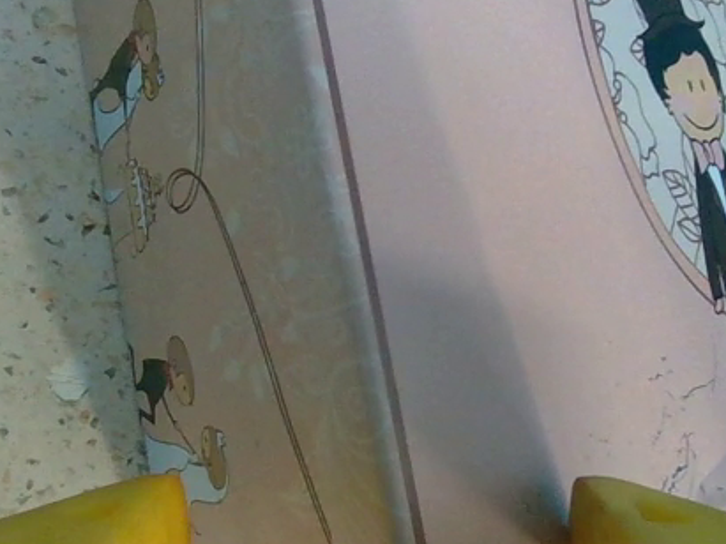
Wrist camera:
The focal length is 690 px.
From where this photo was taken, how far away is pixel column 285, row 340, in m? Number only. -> 0.097
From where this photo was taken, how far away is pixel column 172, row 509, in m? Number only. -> 0.088
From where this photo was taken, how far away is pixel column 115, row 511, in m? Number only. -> 0.079
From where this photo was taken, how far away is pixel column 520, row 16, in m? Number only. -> 0.112
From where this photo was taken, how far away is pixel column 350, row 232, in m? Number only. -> 0.084
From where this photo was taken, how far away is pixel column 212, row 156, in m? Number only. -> 0.107
